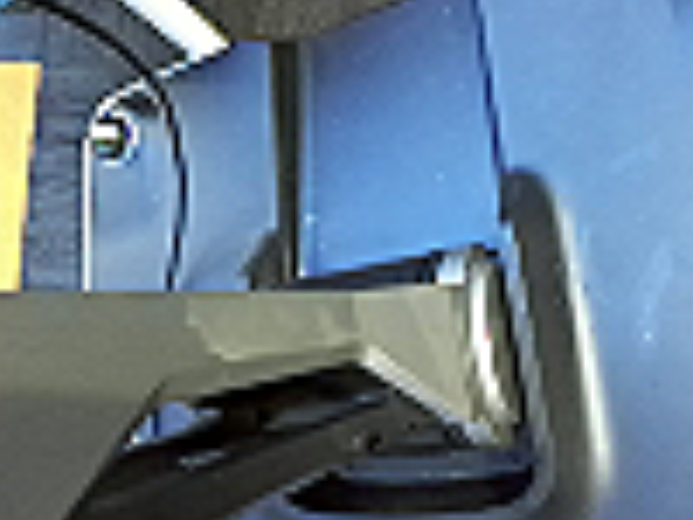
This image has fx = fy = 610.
- the point at (523, 52) camera depth: 43.6 centimeters
- viewer distance to the point at (148, 142): 60.3 centimeters
- Euclidean distance the point at (148, 142) to the point at (682, 183): 46.9 centimeters
- estimated depth of the point at (682, 183): 36.8 centimeters
- farther from viewpoint the point at (634, 79) vs the point at (440, 322): The point at (634, 79)
- the point at (481, 336) distance from lens: 34.8 centimeters
- the point at (197, 266) z distance from camera: 55.7 centimeters
